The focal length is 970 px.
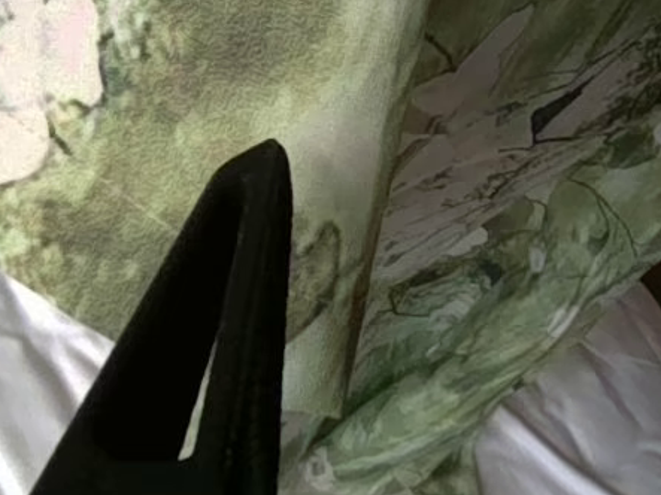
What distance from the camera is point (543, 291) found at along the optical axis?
1.453 feet

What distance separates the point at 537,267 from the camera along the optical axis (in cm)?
43.9

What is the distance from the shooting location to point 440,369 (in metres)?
0.50

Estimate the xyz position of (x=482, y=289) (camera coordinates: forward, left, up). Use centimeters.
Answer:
(47.6, -7.7, -2.0)

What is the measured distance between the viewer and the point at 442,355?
0.50 metres

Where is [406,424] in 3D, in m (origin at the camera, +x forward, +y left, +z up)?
(0.524, -0.042, -0.095)

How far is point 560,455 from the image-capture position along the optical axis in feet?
2.35

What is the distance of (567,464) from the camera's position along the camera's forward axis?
28.25 inches

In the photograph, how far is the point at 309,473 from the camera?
61.0 centimetres

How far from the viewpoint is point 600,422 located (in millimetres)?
743

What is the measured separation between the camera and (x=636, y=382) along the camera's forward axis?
2.547ft
